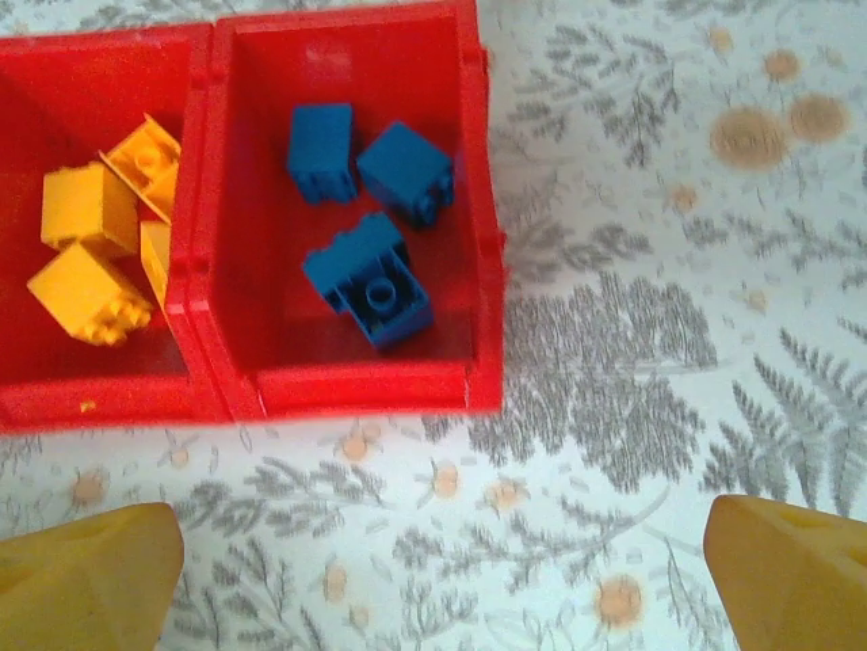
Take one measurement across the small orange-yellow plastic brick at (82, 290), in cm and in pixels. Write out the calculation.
Physical span: about 5.0 cm
Opposite edges: (54, 259), (125, 337)
Apparent span = sqrt((125 - 54)^2 + (337 - 259)^2) = 105 px
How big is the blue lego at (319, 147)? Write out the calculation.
Physical span: about 4.9 cm
Opposite edges: (318, 105), (322, 200)
Apparent span = sqrt((322 - 318)^2 + (200 - 105)^2) = 95 px
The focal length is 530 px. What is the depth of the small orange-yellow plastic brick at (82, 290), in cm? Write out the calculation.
Distance from the camera = focal length * physical span / apparent span = 530 * 5.0 / 105 = 25.2 cm
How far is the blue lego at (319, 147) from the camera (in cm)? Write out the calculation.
Distance from the camera = focal length * physical span / apparent span = 530 * 4.9 / 95 = 27.3 cm
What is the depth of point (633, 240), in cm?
28.1
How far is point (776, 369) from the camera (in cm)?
25.8
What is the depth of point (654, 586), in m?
0.236
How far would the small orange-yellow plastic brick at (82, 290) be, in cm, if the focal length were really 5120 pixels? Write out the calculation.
Distance from the camera = focal length * physical span / apparent span = 5120 * 5.0 / 105 = 243.8 cm
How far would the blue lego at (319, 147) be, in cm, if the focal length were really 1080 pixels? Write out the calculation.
Distance from the camera = focal length * physical span / apparent span = 1080 * 4.9 / 95 = 55.7 cm
